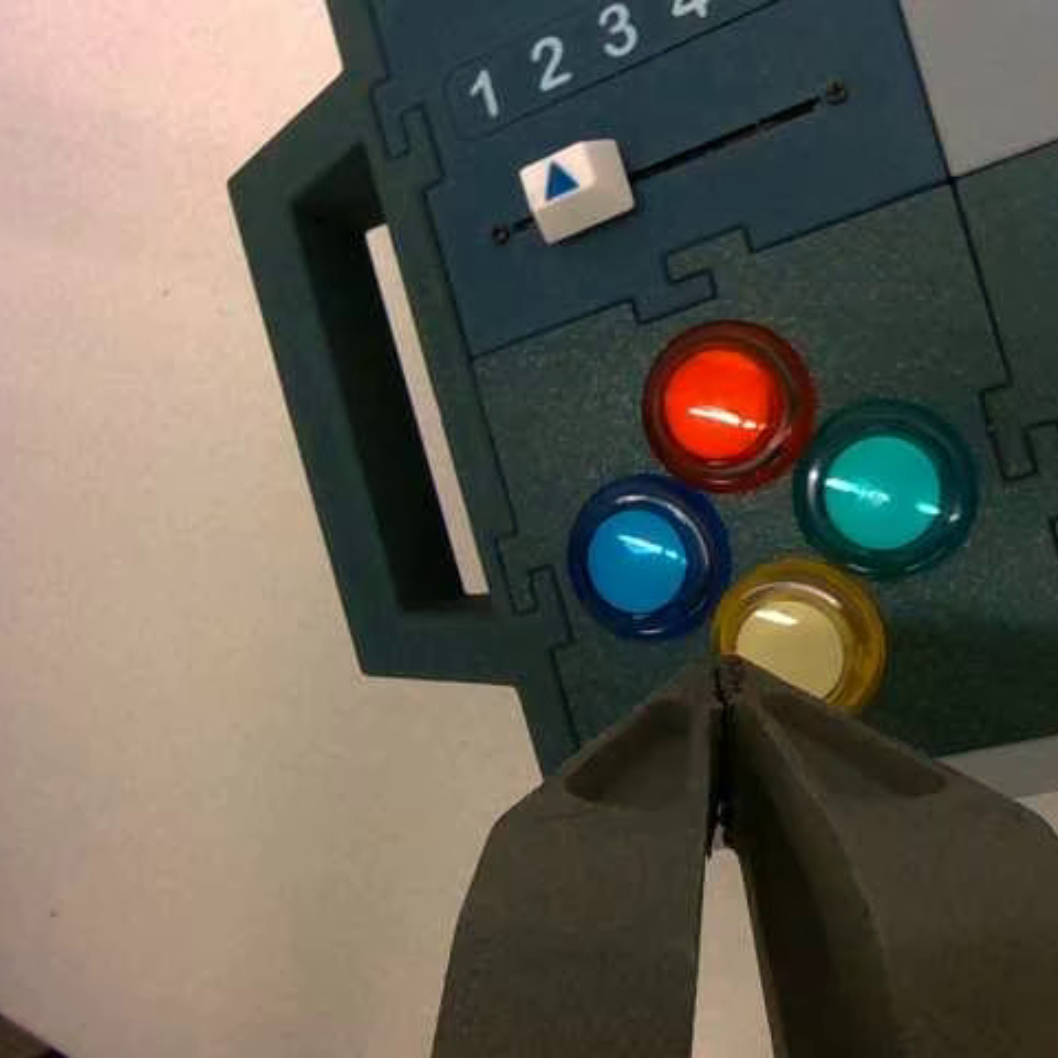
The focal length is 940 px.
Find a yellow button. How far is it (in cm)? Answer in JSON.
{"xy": [803, 631], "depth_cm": 17.0}
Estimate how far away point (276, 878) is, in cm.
32.4
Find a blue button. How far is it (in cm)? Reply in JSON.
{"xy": [649, 558], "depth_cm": 17.7}
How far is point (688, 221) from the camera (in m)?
0.177
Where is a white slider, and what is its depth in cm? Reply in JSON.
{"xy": [578, 186], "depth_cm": 16.8}
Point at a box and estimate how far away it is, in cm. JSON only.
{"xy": [397, 640], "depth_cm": 20.2}
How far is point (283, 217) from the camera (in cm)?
20.4
